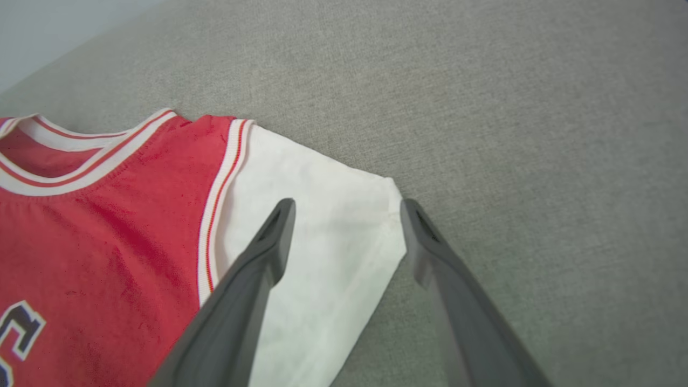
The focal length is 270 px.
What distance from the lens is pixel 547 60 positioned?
0.157 metres

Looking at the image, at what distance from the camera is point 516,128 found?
5.85 inches

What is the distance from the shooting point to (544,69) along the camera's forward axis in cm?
15.6

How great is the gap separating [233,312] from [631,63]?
0.239m

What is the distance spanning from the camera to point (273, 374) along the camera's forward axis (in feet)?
0.474

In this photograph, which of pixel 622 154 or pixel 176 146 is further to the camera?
pixel 176 146

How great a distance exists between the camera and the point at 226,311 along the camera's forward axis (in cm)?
6.5

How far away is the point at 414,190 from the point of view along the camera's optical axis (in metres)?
0.151

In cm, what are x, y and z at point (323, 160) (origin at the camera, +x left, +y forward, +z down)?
(1.3, 16.6, -2.1)

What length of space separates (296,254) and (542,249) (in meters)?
0.130

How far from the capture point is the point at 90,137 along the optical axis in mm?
216

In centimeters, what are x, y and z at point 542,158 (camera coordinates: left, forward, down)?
(-10.8, 14.1, -1.9)

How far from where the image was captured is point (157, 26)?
0.920ft

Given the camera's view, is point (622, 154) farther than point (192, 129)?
No

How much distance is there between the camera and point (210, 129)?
19.0 centimetres

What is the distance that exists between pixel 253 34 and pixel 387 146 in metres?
0.163

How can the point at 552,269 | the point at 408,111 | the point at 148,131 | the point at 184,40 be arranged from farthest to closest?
the point at 184,40 → the point at 148,131 → the point at 408,111 → the point at 552,269

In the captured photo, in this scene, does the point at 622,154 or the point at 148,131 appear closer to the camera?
the point at 622,154

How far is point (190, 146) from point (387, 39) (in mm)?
163

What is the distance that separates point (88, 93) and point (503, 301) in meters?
0.405

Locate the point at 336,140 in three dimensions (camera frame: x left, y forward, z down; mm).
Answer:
(5, 170, -34)

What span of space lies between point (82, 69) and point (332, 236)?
379mm

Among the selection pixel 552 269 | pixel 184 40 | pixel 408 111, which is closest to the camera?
pixel 552 269
